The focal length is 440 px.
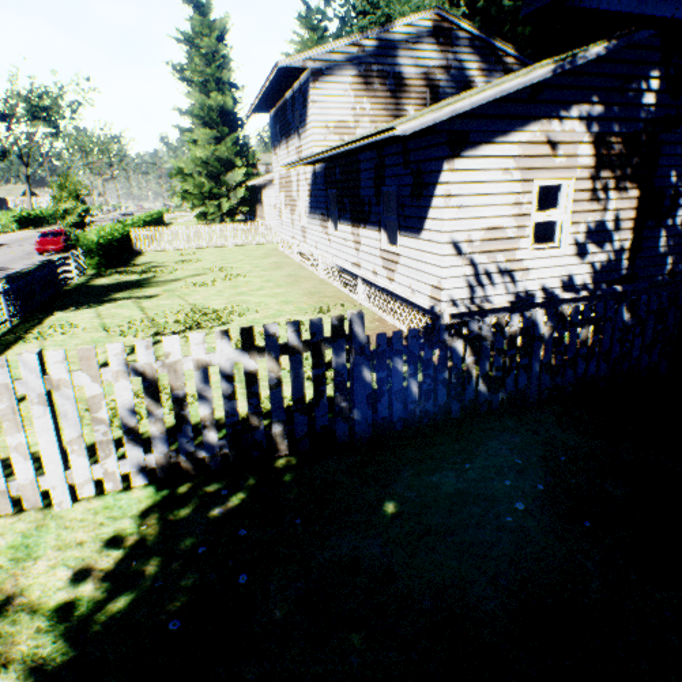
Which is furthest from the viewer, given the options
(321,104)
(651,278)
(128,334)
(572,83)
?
(321,104)

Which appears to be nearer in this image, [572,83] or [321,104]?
[572,83]

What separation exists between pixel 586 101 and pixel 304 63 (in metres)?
11.0

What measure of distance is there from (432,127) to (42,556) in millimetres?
8285

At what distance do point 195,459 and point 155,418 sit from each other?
0.75 metres

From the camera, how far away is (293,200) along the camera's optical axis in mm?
21450

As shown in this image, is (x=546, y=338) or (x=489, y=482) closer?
(x=489, y=482)

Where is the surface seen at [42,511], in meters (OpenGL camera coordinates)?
(-3.50, -1.98, -5.39)

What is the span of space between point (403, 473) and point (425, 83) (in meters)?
16.9

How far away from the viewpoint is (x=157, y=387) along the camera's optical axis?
17.3 ft

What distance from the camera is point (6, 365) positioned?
4731mm

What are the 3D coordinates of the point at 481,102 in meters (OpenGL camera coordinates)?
(2.47, 4.18, -7.27)

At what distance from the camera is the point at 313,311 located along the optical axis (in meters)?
13.3

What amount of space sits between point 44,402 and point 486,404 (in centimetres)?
593

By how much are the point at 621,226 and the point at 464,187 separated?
4.30m

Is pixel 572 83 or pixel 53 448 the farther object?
pixel 572 83

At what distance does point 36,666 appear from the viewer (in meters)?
3.69

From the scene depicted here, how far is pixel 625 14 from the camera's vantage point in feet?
6.81

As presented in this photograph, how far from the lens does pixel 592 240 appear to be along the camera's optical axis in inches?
376

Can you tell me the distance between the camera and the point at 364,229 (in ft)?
41.1

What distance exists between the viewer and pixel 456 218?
8385 mm

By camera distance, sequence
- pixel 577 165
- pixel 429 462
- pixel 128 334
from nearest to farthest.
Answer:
pixel 429 462
pixel 577 165
pixel 128 334

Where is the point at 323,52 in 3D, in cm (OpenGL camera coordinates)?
(-62, 1057, -1514)
